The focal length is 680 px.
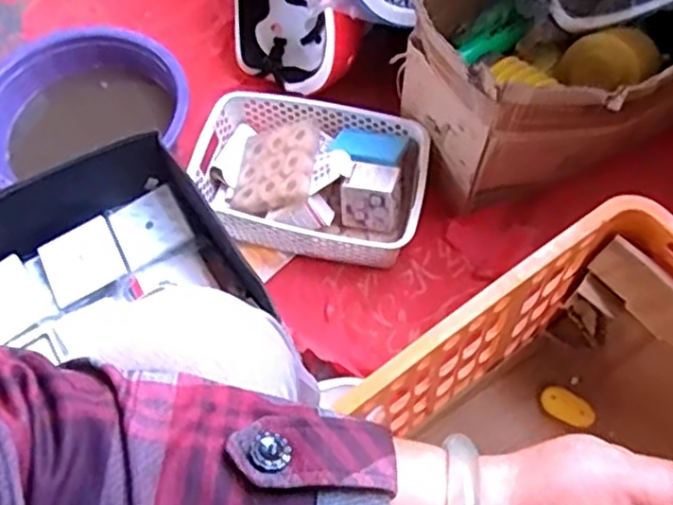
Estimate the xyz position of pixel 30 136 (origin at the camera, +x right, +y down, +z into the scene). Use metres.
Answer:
(-0.446, -0.169, 0.987)

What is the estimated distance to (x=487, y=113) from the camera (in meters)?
0.723

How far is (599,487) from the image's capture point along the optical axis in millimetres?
277

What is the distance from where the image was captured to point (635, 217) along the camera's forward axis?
59.6cm

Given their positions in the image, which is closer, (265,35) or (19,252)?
(19,252)

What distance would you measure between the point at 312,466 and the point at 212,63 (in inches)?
36.02

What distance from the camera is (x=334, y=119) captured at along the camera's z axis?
91.9cm

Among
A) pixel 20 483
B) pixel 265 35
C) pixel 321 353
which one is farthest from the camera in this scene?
pixel 265 35

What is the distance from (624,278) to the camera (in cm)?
62.0

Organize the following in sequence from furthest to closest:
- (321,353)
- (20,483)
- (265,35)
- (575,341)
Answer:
(265,35) → (321,353) → (575,341) → (20,483)

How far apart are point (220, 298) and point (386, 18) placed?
41.3 cm

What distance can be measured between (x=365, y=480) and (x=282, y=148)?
2.188 ft

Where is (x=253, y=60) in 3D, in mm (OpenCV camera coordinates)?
(-127, -294, 1035)

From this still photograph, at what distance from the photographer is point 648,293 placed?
615 mm

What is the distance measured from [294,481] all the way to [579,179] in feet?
2.439

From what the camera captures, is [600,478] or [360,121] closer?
[600,478]

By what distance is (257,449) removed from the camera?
11.19 inches

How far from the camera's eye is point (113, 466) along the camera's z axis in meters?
0.274

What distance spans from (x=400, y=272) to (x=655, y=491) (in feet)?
1.998

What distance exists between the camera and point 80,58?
38.11 inches

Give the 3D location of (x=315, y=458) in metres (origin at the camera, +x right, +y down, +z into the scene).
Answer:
(-0.009, 0.085, 0.283)

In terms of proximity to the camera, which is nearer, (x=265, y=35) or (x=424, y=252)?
(x=424, y=252)

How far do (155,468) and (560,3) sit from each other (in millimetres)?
729
